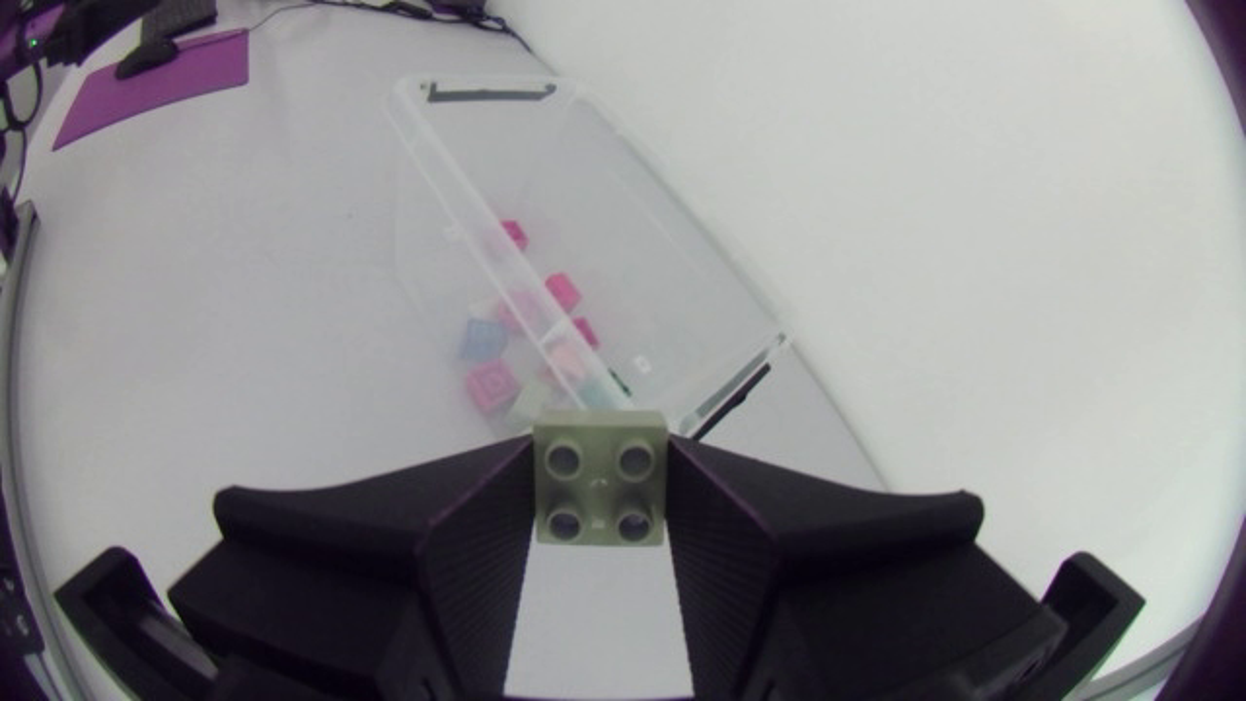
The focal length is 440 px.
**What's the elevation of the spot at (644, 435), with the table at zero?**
24.1 cm

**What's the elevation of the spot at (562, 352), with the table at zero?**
17.2 cm

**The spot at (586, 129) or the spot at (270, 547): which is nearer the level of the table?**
the spot at (586, 129)

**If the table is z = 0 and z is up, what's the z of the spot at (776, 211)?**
10.9 cm

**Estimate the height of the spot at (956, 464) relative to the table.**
11.5 cm

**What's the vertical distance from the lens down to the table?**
31.7 cm

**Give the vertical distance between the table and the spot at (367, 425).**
0.0 cm

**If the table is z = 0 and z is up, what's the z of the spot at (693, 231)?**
15.7 cm

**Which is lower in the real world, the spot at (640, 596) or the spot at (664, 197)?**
the spot at (640, 596)

